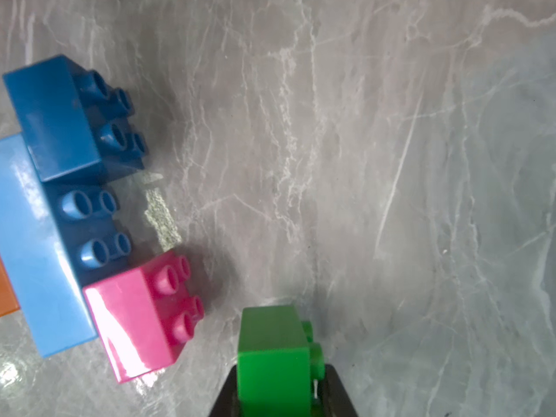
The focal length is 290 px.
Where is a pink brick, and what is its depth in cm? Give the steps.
Position in the image: (147, 313)
Opposite edges: (132, 269), (169, 365)
Span in pixels = √((169 − 132)² + (365 − 269)²) = 103 px
Actual span ≈ 3.2 cm
Distance = focal length × actual span ÷ span in pixels = 290 × 3.2 ÷ 103 = 9.0 cm
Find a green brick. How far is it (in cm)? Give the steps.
Position in the image: (280, 358)
Opposite edges: (238, 391), (312, 388)
Span in pixels = √((312 − 238)² + (391 − 388)²) = 74 px
Actual span ≈ 2.0 cm
Distance = focal length × actual span ÷ span in pixels = 290 × 2.0 ÷ 74 = 7.8 cm
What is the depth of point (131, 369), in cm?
9.5
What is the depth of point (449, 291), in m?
0.131
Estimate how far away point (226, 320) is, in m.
0.126
